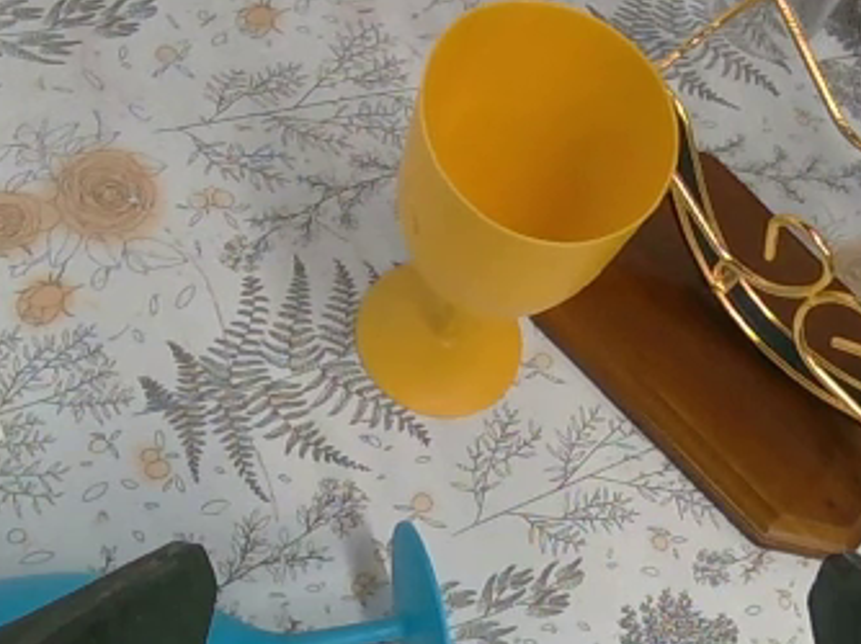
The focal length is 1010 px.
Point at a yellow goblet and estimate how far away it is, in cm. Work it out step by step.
Pixel: (545, 132)
Opposite edges: (399, 184), (623, 244)
Span in pixels = √((623 − 399)² + (244 − 184)²) = 232 px
Actual span ≈ 6.9 cm
Distance = focal length × actual span / span in pixels = 1010 × 6.9 / 232 = 30.0 cm
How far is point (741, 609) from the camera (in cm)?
44.5
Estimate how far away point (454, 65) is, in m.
0.304
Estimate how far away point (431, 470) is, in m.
0.426
